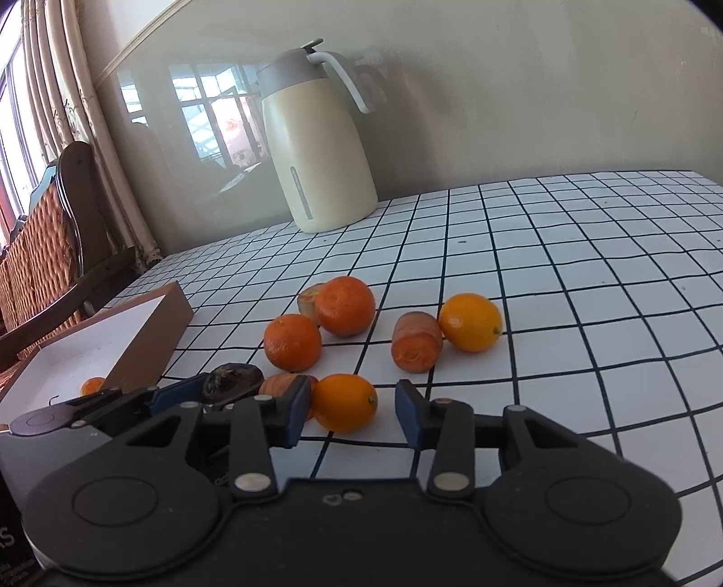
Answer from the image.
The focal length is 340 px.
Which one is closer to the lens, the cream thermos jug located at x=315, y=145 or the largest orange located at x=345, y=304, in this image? the largest orange
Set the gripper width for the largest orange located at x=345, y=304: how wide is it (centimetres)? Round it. about 4 centimetres
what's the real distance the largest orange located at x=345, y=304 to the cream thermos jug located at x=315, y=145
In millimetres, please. about 288 millimetres
